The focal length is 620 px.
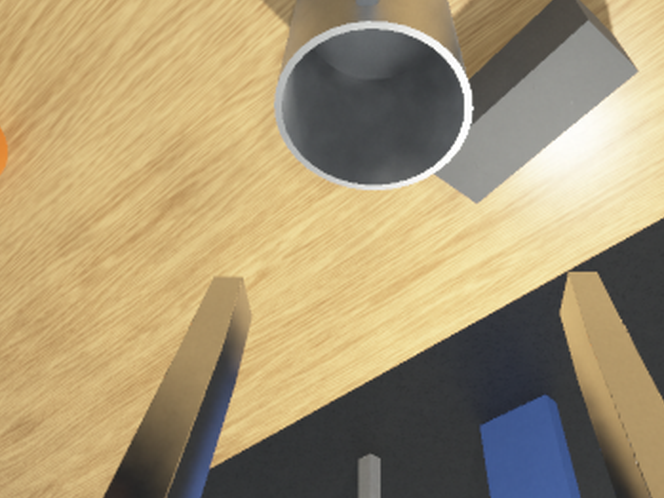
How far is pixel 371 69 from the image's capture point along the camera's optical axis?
35.1 centimetres

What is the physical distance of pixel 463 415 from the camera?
2.073m

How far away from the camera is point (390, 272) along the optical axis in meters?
0.478

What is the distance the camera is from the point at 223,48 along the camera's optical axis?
13.89 inches

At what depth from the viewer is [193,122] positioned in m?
0.390

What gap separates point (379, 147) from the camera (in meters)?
0.307

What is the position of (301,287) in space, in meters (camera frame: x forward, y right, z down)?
(0.494, -0.021, 0.029)

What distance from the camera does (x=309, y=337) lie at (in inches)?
21.14

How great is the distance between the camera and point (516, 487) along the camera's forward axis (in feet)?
6.194

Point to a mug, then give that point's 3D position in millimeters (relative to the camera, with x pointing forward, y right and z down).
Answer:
(371, 78), at (356, 24, -101)

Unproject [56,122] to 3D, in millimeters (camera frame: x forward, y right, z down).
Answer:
(396, -165, -78)

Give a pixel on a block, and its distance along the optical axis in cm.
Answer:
(535, 94), 31.2 cm
